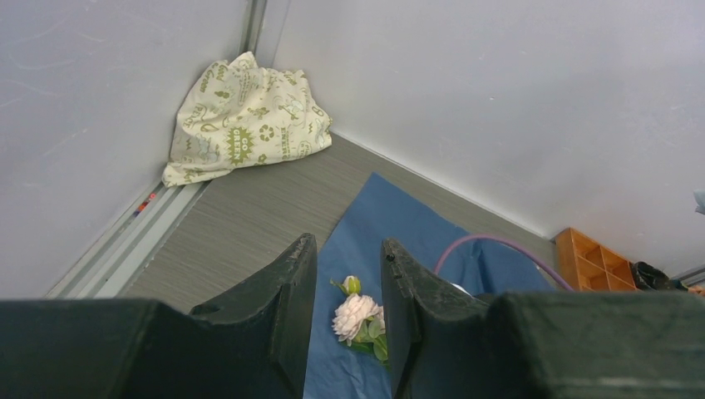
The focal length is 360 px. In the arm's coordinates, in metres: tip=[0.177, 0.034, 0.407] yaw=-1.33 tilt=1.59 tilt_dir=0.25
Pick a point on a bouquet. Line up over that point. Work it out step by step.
Bouquet: pixel (358, 320)
Going straight down, the gripper lands: below the image
Gap right in the image ≈ 0.161 m
Gap up in the image ≈ 0.129 m
Image right, in the arm's axes = (cos(yaw), sin(yaw)) = (cos(-1.33), sin(-1.33)) = (0.238, -0.971)
Image up, in the arm's axes = (-sin(yaw), cos(yaw)) = (0.971, 0.238)
Move = gap right × image right + gap up × image up = 0.161 × (0.238, -0.971) + 0.129 × (0.971, 0.238) = (0.164, -0.126) m
New position = tip + move = (0.177, 0.034) + (0.164, -0.126) = (0.341, -0.092) m
Distance to move = √(0.164² + (-0.126)²) = 0.207 m
Lined up already (within 0.02 m)? 0.207 ≥ 0.02, so no
